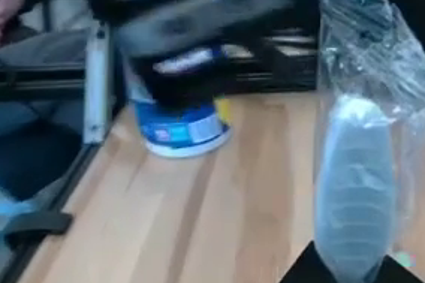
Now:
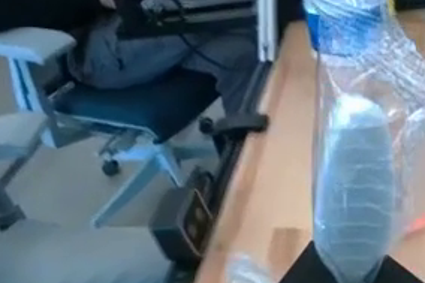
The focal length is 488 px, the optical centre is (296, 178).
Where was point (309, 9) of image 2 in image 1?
[134, 94]
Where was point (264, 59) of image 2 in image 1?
[89, 141]
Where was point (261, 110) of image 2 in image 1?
[67, 207]
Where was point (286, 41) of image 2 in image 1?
[119, 122]
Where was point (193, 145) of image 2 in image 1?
hidden
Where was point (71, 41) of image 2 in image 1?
out of view
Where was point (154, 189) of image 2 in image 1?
hidden
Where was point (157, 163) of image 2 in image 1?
hidden
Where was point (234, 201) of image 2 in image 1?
out of view
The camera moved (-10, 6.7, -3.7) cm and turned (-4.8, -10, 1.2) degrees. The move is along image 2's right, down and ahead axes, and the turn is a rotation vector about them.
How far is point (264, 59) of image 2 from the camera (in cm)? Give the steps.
Same point in image 1: (89, 141)
Lens distortion: small
With the camera's turn undone = (89, 141) rotated by (4.8, 10, -1.2) degrees = (181, 106)
Disparity in x = 181 - 264 = -83 px
Pixels from centre = 181 - 296 = -115 px
Depth = (focal length × move right - pixels from centre × move ahead) / disparity = (488 × (-10) - (-115) × (-3.7)) / (-83) = (-4880 - 425.5) / (-83) = -5305.5 / (-83) = 63.9 cm
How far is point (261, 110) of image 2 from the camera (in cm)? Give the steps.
Same point in image 1: (67, 207)
Lens distortion: small
With the camera's turn undone = (67, 207) rotated by (4.8, 10, -1.2) degrees = (164, 169)
Disparity in x = 164 - 261 = -97 px
Pixels from centre = 164 - 296 = -132 px
Depth = (focal length × move right - pixels from centre × move ahead) / disparity = (488 × (-10) - (-132) × (-3.7)) / (-97) = (-4880 - 488.4) / (-97) = -5368.4 / (-97) = 55.3 cm
